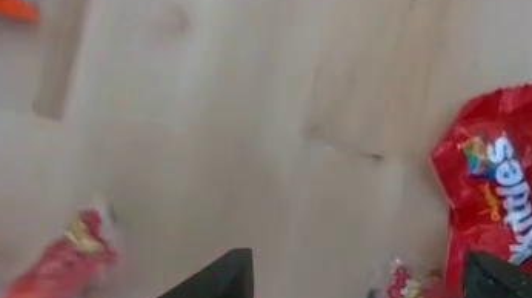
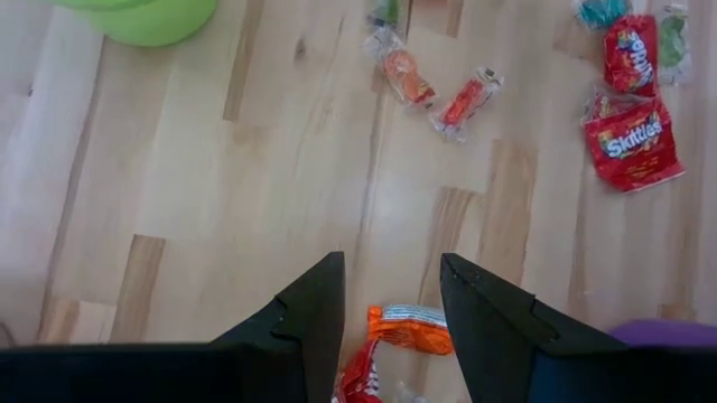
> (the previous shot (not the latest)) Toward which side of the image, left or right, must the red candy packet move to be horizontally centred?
left
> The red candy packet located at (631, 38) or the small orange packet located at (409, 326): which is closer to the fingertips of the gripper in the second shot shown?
small orange packet
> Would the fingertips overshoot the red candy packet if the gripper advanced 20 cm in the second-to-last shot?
yes
